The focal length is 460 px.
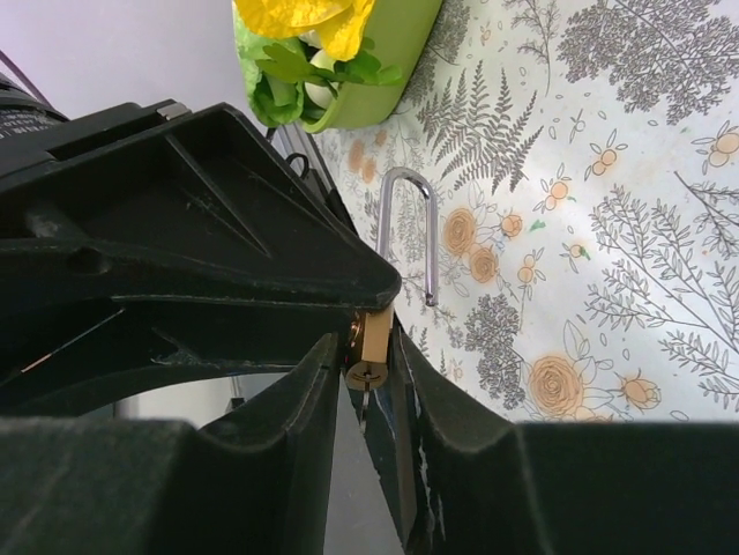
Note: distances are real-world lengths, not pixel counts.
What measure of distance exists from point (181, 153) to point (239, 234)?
0.093ft

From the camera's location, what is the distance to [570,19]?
29.6 cm

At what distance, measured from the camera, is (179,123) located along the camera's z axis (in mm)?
132

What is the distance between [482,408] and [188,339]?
0.348 ft

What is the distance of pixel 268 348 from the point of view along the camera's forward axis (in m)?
0.154

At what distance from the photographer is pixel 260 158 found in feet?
0.471

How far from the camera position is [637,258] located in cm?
25.2

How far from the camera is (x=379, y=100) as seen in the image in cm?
44.3

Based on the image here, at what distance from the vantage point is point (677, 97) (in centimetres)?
23.8

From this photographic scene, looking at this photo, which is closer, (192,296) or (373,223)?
(192,296)

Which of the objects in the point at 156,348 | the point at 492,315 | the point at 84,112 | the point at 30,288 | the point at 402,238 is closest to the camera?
the point at 30,288

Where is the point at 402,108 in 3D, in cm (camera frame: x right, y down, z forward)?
(3.3, -17.8, 46.1)

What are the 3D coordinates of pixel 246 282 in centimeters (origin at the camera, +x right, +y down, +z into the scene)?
(-3.2, 0.0, 11.9)

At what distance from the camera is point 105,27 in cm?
62.8

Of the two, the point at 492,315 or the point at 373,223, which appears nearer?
the point at 492,315

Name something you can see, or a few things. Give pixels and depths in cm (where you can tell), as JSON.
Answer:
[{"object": "key", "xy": [364, 402]}, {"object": "open brass padlock", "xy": [372, 333], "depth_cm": 13.2}]

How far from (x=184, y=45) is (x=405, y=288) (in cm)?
53.3

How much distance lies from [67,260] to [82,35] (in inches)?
27.76
